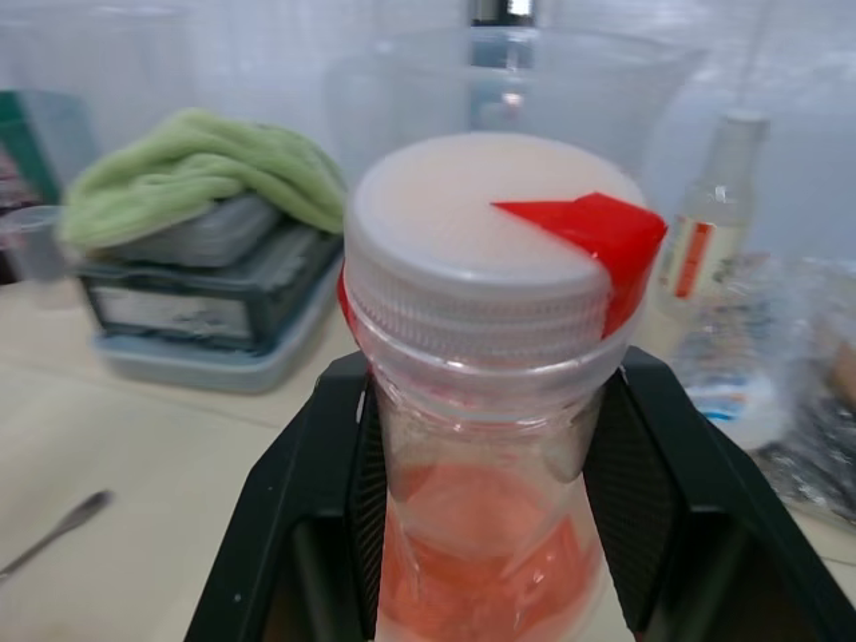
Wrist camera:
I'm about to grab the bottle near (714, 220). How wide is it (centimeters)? Something like 6.0 cm.
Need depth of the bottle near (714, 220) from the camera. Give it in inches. It's 18.1 in away.
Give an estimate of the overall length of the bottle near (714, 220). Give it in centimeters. About 18.0 cm, I think.
